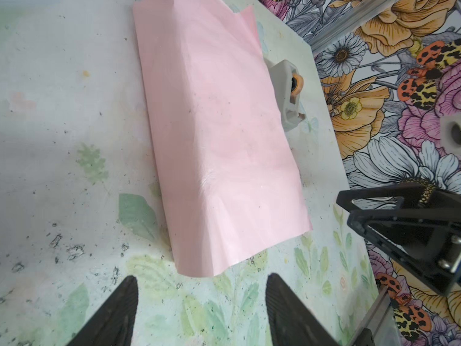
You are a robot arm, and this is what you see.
Query: The gripper must shift which way to line up with the grey tape dispenser, left or right?
a: left b: right
Result: b
Query: How far forward is the grey tape dispenser, measured from the fingertips along where the gripper points?
a: 33.8 centimetres b: 65.5 centimetres c: 126.7 centimetres
Result: a
Query: Up or down, and how much, to bring the fingers in line with the grey tape dispenser in the wrist camera picture?
a: up: 3.7 centimetres b: down: 3.7 centimetres
Result: a
